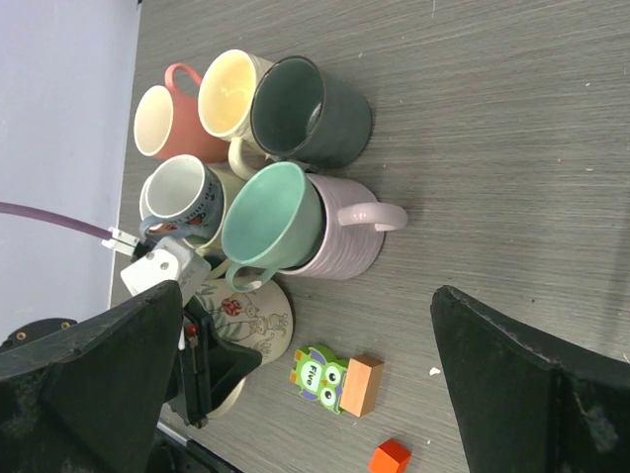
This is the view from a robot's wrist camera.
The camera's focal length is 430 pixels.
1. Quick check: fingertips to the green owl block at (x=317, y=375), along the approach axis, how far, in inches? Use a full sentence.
The forward distance from the fingertips along the gripper's axis to the green owl block at (x=317, y=375) is 3.7 in.
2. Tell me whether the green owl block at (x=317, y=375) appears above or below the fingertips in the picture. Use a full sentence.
The green owl block at (x=317, y=375) appears below the fingertips in the picture.
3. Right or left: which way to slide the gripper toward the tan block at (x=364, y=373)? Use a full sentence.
For alignment with the tan block at (x=364, y=373), the direction of travel is right.
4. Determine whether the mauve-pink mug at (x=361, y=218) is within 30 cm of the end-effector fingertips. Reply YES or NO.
YES.
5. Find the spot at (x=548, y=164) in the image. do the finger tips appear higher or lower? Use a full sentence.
In the image, the finger tips appear lower than the spot at (x=548, y=164).
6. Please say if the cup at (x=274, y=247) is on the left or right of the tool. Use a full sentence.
Relative to my fingers, the cup at (x=274, y=247) is on my left.
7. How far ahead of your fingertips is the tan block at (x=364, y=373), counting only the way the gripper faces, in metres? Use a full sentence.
Depth-wise, along the approach, the tan block at (x=364, y=373) lies in front of the fingers by 0.078 m.
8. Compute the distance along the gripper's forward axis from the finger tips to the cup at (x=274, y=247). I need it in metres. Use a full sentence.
The gripper's remaining advance to be level with the cup at (x=274, y=247) is 0.125 m.
